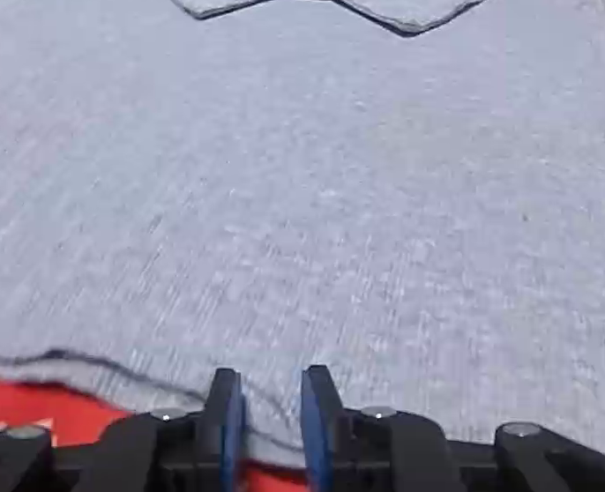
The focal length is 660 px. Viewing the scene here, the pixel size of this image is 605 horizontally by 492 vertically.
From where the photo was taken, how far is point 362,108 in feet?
0.967

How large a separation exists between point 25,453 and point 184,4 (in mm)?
351

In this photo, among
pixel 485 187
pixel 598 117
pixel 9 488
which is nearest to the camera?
pixel 9 488

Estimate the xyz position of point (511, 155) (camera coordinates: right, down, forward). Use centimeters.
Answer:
(9.0, -3.8, 26.9)

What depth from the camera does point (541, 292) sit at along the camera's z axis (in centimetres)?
20.8

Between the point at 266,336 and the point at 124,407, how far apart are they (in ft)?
0.153

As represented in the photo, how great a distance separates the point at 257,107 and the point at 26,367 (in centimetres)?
16.2

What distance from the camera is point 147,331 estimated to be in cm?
19.2

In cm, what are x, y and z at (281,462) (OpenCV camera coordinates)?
(-0.5, 5.6, 16.2)

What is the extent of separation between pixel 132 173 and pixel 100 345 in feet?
0.290

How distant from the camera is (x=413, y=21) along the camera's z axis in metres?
0.364

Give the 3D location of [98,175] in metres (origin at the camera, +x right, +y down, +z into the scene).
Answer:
(-0.081, -0.028, 0.252)

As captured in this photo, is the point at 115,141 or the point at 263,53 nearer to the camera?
the point at 115,141

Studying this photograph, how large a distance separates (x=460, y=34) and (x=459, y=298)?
21.6 centimetres

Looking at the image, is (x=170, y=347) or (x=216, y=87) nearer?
(x=170, y=347)

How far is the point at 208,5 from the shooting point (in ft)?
1.241

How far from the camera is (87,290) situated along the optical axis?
204mm

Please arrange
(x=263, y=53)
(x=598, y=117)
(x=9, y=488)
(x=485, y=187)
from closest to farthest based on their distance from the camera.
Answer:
(x=9, y=488) < (x=485, y=187) < (x=598, y=117) < (x=263, y=53)

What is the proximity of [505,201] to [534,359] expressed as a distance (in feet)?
0.253

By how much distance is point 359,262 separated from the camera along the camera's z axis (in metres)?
0.218

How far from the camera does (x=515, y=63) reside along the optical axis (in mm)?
337

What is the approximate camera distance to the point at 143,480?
7.7cm

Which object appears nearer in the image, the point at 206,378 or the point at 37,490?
the point at 37,490
